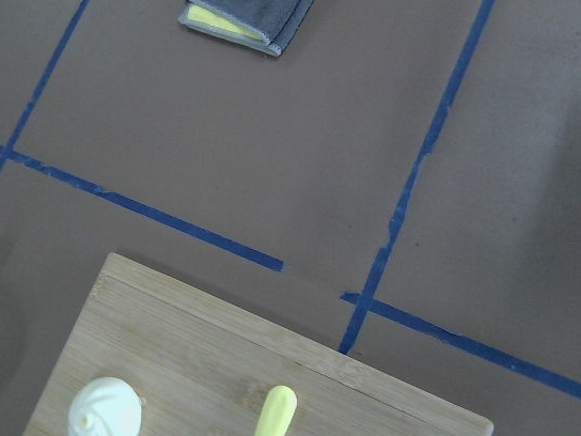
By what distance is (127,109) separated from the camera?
19.23 inches

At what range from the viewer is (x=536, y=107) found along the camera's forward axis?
394 millimetres

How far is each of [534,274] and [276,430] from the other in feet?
0.718

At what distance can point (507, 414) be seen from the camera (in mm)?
340

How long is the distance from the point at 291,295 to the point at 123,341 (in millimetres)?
145

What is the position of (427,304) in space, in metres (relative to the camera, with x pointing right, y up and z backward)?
(0.103, -0.065, -0.372)

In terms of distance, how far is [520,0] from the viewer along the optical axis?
0.422 m

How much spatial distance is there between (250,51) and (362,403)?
327 millimetres

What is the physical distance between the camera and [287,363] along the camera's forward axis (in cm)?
37.0

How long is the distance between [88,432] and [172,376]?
0.070 metres

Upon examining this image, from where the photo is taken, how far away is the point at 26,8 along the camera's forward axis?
55.9cm

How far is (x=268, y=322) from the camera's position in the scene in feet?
1.257

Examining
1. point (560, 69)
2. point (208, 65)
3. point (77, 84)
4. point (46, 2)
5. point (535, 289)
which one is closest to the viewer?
point (535, 289)

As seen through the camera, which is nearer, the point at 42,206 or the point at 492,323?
the point at 492,323

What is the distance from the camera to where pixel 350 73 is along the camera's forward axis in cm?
44.1

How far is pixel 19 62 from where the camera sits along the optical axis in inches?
21.24

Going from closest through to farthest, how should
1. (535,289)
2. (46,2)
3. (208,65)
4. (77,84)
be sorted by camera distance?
(535,289), (208,65), (77,84), (46,2)

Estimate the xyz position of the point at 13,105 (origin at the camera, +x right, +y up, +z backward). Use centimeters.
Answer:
(-29.5, 12.0, -52.5)

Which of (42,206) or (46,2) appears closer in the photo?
(42,206)

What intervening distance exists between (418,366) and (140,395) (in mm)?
218

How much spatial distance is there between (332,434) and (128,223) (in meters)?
0.255

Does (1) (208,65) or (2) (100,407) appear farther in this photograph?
(1) (208,65)

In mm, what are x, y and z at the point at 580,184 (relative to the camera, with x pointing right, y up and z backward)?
(216, 25, -370)
